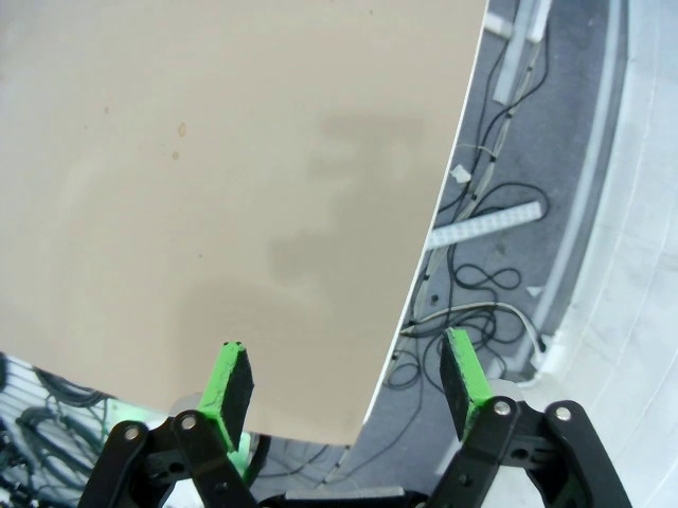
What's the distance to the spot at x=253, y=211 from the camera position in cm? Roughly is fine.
32 cm
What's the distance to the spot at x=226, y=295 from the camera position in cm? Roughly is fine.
34 cm
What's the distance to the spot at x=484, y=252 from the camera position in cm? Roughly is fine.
136 cm
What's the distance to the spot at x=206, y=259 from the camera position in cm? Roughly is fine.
33 cm
